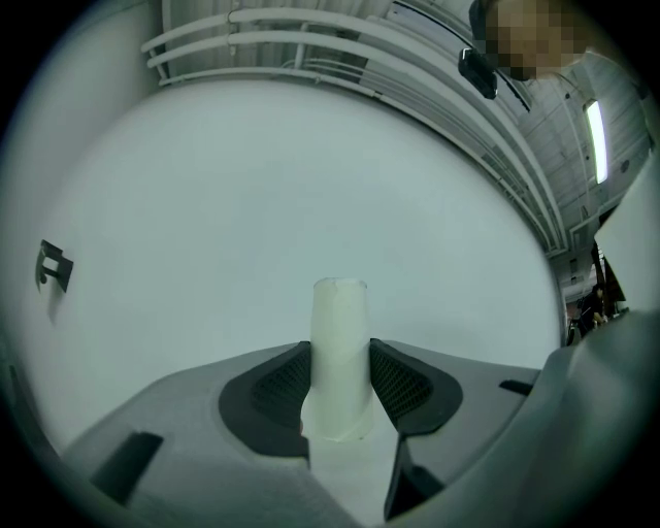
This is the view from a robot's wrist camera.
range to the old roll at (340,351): 9.9 cm.
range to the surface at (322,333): 10.4 cm.
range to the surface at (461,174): 77.3 cm.
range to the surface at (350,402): 9.1 cm.
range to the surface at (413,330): 33.0 cm.
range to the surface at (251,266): 30.3 cm.
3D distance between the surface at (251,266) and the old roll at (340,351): 27.5 cm.
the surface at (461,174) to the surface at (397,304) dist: 106.7 cm.
